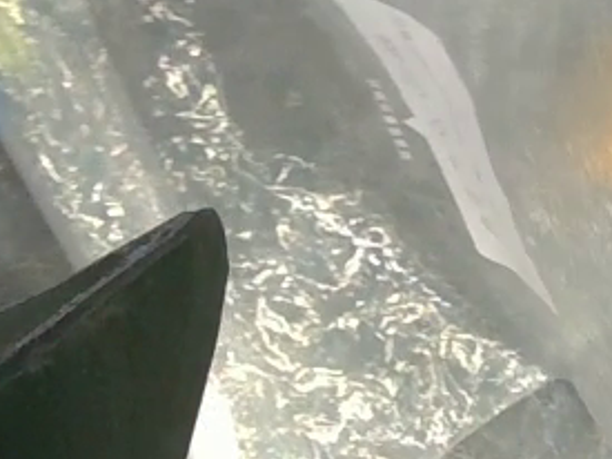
Let me know the depth of the spot at (143, 177). (in millimetres) Tell me briefly.
About 307 millimetres.
Between the spot at (486, 440) and the spot at (201, 16), which is nearer the lens? Tell me briefly.
Looks like the spot at (201, 16).
From the camera, how far is the spot at (139, 206)? (in millimetres) Answer in a sentence.
It's roughly 307 millimetres from the lens.
i need the depth for the spot at (379, 235)
(in millimetres) Tell me briefly.
331 millimetres or so.
What's the depth of the spot at (357, 18) in this frame? (in millimetres) Tell me briefly.
Roughly 316 millimetres.
Give the depth of the spot at (555, 7) relative to the camera. (in millimetres) Tell me briefly.
284 millimetres.
